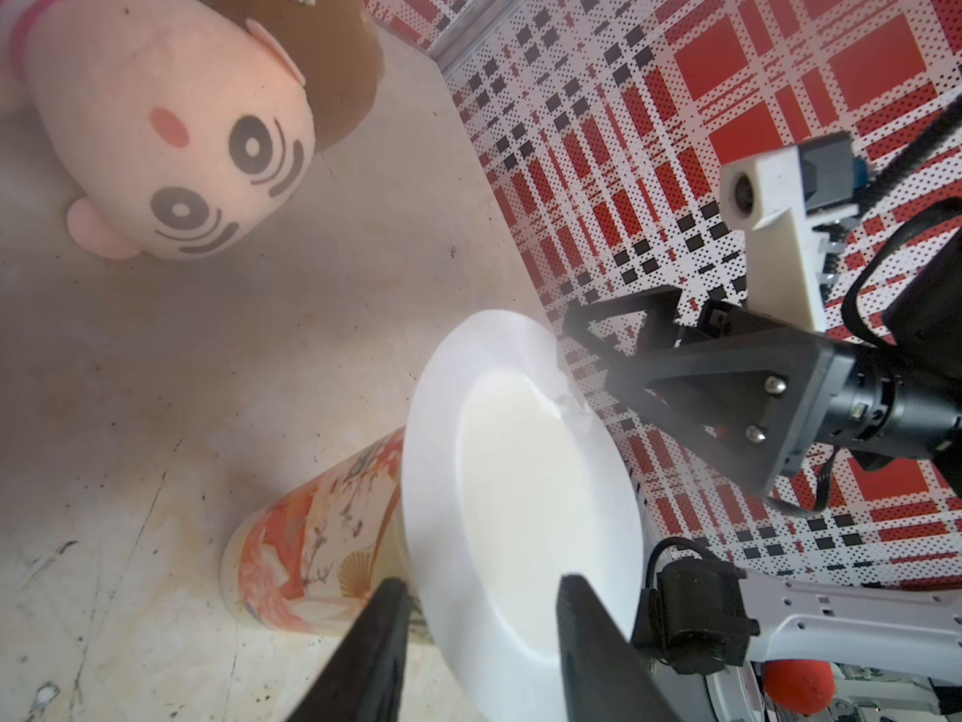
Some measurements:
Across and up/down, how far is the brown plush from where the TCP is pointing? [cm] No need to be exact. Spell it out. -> Left by ten centimetres / up by fifteen centimetres.
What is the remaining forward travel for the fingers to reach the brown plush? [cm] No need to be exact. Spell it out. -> Twenty-seven centimetres.
